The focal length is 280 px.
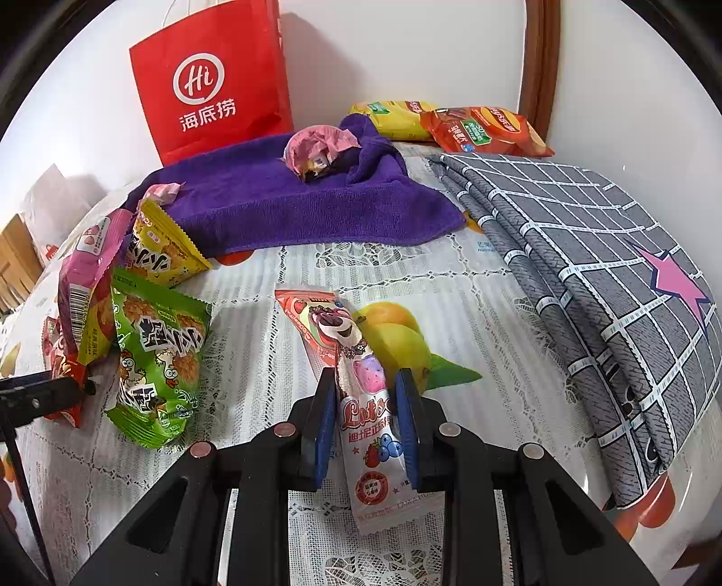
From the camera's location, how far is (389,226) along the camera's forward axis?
0.601ft

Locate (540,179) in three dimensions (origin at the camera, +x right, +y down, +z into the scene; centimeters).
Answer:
(18.2, -13.4, 22.9)

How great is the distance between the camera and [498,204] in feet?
0.57

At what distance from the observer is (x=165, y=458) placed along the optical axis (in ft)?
0.30

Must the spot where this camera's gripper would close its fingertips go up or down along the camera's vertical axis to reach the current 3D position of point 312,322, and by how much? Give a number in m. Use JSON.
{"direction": "up", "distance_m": 0.030}

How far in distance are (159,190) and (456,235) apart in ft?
1.11

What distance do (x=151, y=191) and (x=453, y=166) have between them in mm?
344

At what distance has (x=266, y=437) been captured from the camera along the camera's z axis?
0.231 feet

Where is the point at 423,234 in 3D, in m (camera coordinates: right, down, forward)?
(0.039, -0.050, 0.188)

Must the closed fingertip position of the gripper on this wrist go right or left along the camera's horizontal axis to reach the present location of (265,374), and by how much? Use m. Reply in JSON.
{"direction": "left", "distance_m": 0.052}

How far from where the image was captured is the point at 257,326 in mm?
147

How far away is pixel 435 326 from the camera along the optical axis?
14.4 centimetres

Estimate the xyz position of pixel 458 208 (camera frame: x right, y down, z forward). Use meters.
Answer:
(0.078, -0.085, 0.221)

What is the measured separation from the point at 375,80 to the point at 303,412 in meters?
0.52

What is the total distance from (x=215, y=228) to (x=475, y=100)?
0.53 metres

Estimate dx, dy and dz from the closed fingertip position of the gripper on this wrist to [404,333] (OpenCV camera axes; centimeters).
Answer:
(1.8, -2.2, 1.2)

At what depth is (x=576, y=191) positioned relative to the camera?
221mm

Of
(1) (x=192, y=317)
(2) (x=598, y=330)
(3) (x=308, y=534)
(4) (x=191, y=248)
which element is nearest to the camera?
(3) (x=308, y=534)

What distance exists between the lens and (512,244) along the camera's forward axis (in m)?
0.17

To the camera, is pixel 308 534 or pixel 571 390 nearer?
pixel 308 534

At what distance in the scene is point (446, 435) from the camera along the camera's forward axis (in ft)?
0.24

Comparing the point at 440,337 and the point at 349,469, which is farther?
the point at 440,337

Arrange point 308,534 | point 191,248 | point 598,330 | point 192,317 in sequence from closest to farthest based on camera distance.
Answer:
1. point 308,534
2. point 598,330
3. point 192,317
4. point 191,248

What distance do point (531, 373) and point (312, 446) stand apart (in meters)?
0.11

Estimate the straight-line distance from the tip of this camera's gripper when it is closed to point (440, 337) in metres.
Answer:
0.04

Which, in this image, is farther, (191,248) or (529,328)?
(191,248)

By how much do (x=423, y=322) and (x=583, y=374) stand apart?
0.302 feet
